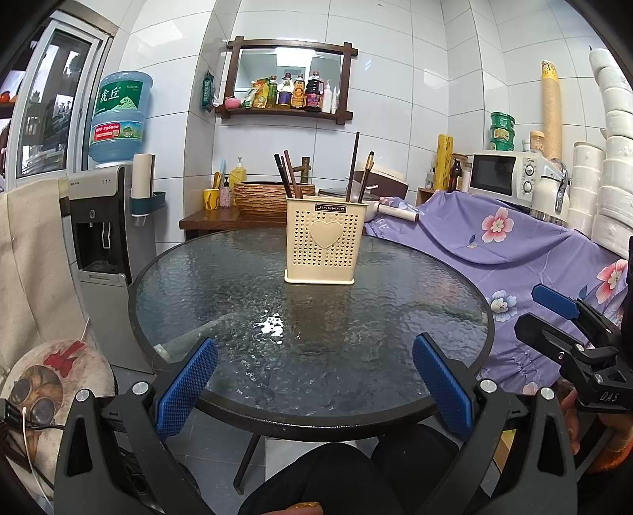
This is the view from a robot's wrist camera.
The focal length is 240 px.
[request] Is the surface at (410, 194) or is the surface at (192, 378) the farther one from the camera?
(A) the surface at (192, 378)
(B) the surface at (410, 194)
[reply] (B) the surface at (410, 194)
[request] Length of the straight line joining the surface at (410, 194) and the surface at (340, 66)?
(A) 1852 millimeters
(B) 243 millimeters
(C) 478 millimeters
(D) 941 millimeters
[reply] (D) 941 millimeters
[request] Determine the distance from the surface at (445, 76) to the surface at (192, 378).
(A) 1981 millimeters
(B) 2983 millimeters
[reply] (A) 1981 millimeters
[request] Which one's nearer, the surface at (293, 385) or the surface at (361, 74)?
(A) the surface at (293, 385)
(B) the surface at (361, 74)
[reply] (A) the surface at (293, 385)
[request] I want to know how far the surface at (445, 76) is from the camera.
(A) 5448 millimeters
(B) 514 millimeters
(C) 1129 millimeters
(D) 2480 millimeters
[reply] (C) 1129 millimeters
